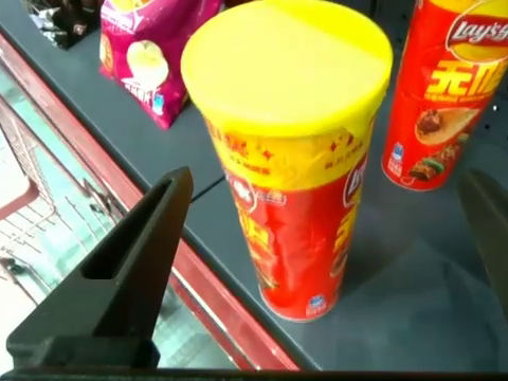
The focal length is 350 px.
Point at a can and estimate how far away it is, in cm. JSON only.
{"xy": [458, 54], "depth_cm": 21.9}
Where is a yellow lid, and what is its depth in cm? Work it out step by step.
Position in the image: (287, 58)
Opposite edges: (181, 68), (391, 68)
Span in the image = 391 − 181 = 210 px
Actual span ≈ 6.6 cm
Distance from the camera = focal length × actual span / span in the image = 350 × 6.6 / 210 = 11.0 cm
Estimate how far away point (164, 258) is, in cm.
9.9
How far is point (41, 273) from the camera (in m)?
1.290
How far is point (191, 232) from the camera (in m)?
0.322
